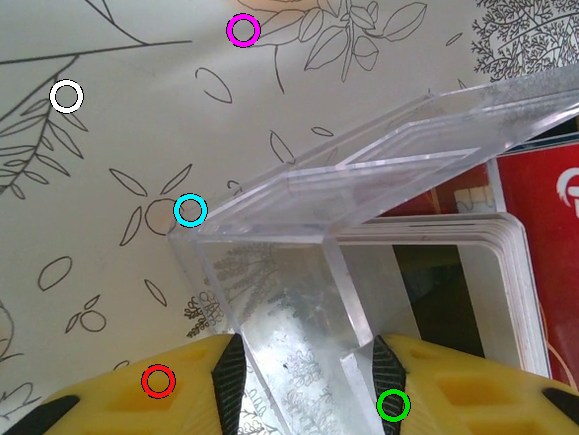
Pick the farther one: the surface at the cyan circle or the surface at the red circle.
The surface at the cyan circle, it's more distant.
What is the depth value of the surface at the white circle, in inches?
3.2 in.
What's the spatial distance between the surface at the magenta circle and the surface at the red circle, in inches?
Just about 3.2 in.
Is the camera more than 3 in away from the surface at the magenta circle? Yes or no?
Yes.
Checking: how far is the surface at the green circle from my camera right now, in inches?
I'd say 3.0 in.
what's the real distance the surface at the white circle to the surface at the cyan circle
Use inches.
Around 1.4 in.
